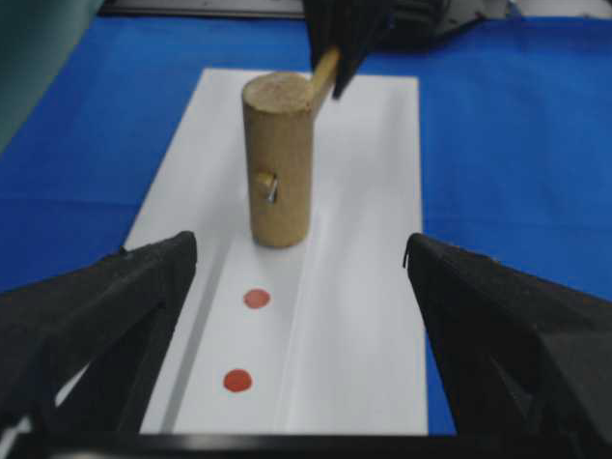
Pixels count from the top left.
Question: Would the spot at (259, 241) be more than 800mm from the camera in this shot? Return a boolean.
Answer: False

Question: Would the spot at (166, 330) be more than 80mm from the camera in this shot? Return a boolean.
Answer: True

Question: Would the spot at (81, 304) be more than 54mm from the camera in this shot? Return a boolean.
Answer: True

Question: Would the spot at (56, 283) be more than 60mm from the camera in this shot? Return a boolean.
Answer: True

